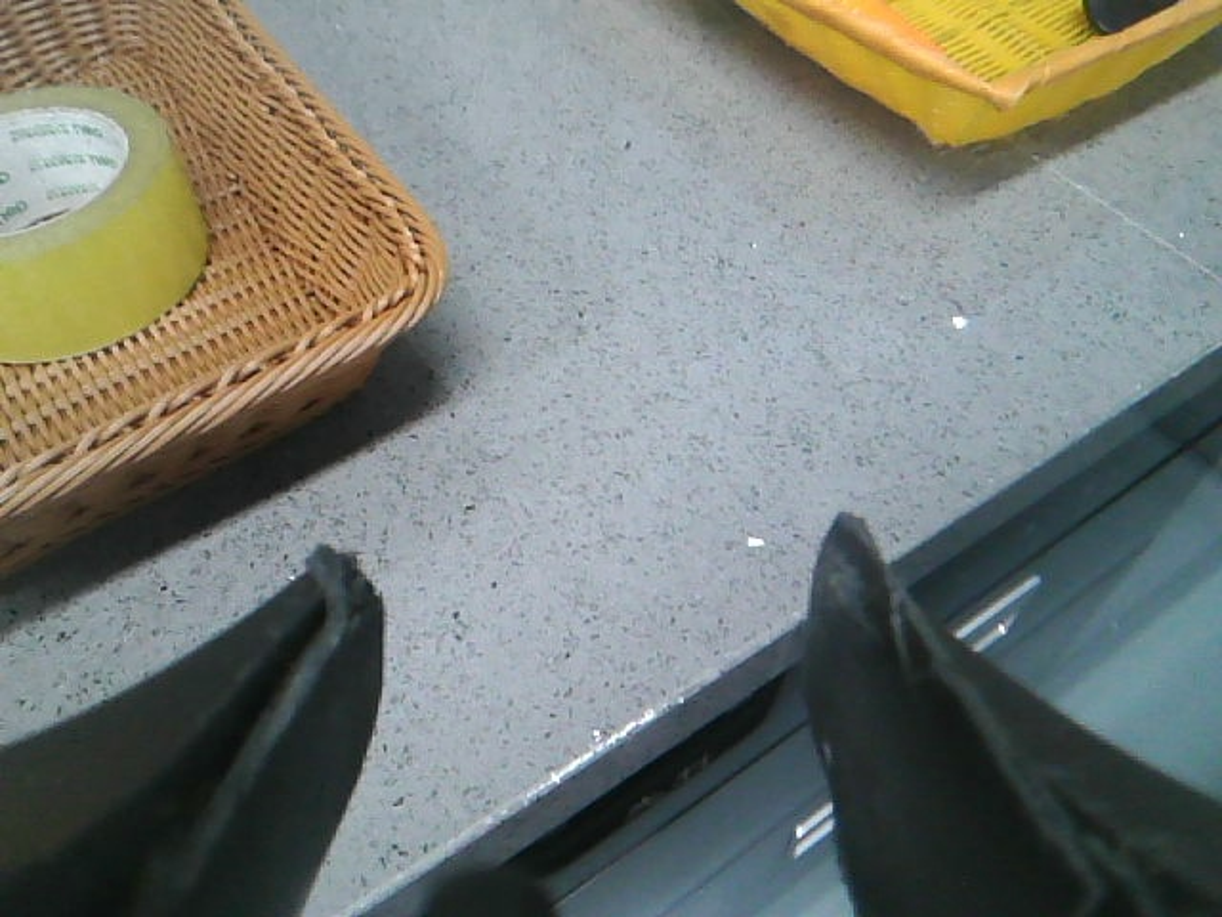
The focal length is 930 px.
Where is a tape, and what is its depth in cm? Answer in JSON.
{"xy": [104, 234], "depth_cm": 33.9}
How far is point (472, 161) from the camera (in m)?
0.461
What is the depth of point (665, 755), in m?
0.333
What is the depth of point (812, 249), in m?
0.415
